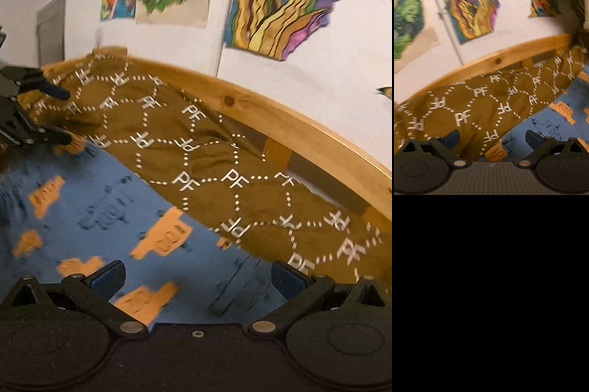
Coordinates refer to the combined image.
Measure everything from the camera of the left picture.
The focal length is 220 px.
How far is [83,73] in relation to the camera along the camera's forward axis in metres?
0.357

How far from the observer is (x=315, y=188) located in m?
0.319

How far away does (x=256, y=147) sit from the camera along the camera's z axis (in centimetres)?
37.0

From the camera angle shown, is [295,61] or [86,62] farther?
[86,62]

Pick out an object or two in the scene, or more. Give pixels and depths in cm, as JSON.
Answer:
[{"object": "blue bedsheet", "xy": [111, 193], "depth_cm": 28.7}, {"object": "wooden rail", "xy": [301, 121], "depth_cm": 31.1}]

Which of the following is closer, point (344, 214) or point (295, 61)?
point (344, 214)

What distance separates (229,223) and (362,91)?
1.012 ft

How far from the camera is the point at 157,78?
386mm

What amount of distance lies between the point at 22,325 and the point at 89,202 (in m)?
0.262

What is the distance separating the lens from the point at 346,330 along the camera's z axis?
0.137ft

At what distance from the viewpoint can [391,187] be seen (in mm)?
236

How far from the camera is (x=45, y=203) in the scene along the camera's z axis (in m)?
0.283

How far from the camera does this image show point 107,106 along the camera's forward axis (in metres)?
0.365

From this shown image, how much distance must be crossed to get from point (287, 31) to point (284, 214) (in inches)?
12.74

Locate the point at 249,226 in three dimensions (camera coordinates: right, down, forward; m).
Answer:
(0.071, 0.039, 0.291)

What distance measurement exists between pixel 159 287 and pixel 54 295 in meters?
0.154

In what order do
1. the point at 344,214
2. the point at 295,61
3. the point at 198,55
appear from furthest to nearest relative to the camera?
the point at 198,55 → the point at 295,61 → the point at 344,214

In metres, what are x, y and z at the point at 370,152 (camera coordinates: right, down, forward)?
(0.295, -0.078, 0.294)
